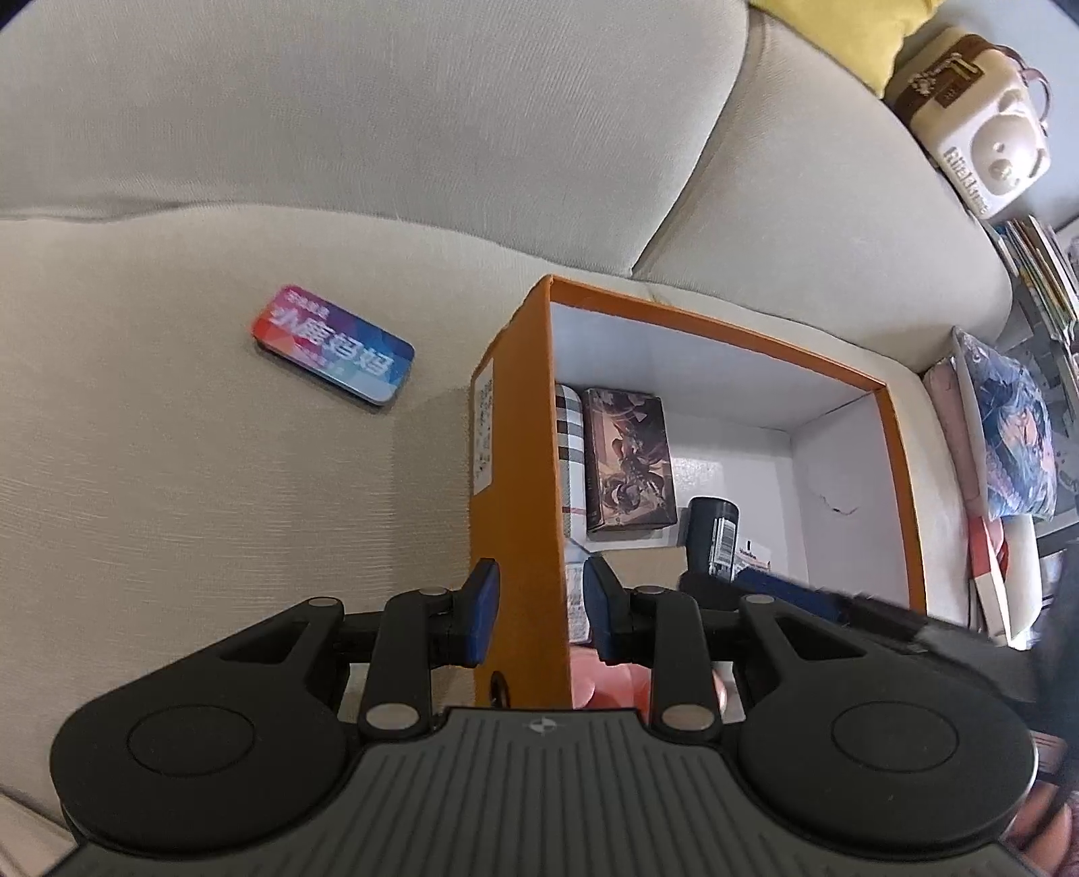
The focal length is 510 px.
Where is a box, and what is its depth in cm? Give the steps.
Pixel: (627, 455)
Edge pixels: (625, 391), (632, 528)
Span in the image = √((632 − 625)² + (528 − 391)²) = 137 px
Real span ≈ 8.5 cm
Depth = focal length × real span / span in the image = 510 × 8.5 / 137 = 31.6 cm
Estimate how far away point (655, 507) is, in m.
0.300
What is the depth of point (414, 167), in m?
0.318
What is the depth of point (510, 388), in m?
0.223
